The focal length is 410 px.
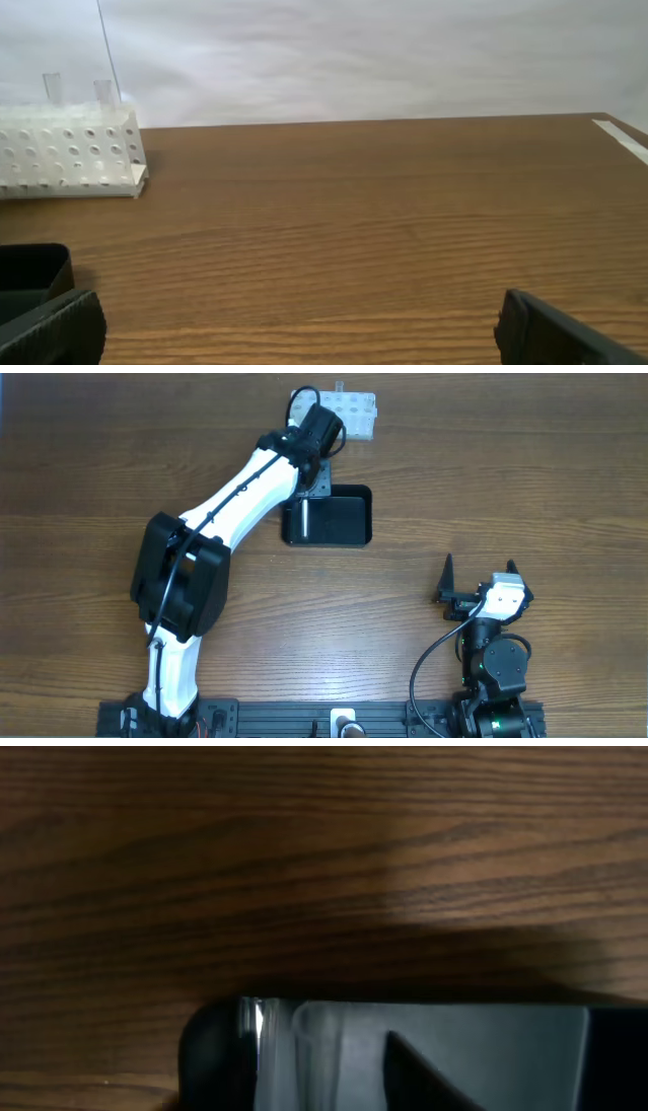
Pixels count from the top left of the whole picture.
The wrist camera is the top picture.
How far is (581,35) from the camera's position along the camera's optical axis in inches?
24.27

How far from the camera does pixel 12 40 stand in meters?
0.515

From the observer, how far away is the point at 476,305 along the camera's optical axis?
12.94 inches

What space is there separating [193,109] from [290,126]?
145 millimetres

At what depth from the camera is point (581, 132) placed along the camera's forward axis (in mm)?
630

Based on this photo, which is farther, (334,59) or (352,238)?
(334,59)

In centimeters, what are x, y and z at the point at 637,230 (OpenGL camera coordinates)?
(31.4, -4.8, -42.4)

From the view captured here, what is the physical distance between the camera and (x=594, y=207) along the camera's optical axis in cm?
45.7

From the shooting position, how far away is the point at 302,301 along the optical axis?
326 mm

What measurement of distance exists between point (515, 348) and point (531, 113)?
2.212 ft

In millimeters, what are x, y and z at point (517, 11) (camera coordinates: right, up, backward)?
(269, 238, -586)

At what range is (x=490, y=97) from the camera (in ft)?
2.138

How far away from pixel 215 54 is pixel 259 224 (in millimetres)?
281

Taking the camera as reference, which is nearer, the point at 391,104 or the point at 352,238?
the point at 352,238

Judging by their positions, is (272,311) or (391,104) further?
(391,104)

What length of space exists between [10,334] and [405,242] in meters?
0.353

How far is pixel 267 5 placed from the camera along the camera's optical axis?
1.765ft
